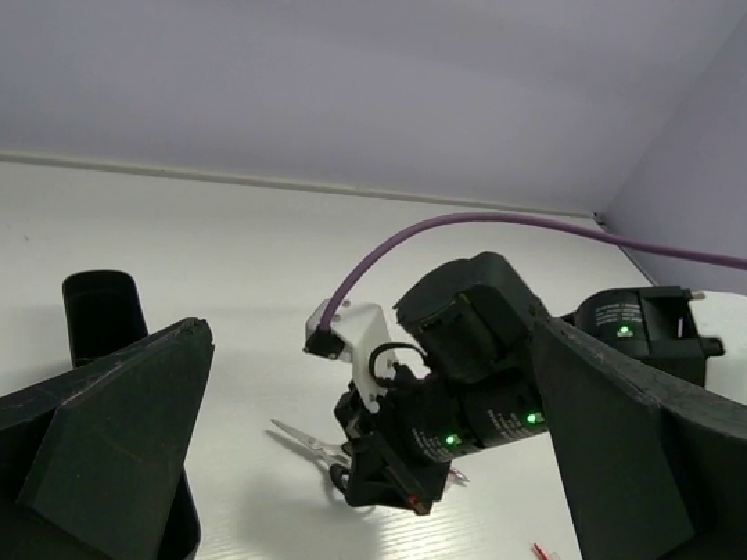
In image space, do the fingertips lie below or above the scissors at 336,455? In the picture, the fingertips are above the scissors at 336,455.
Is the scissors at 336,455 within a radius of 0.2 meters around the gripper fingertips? No.
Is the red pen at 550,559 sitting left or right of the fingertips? It's right for the red pen at 550,559.
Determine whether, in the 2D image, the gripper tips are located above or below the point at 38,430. In the 2D image, the gripper tips are above the point at 38,430.
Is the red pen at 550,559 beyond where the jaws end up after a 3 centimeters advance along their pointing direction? No.
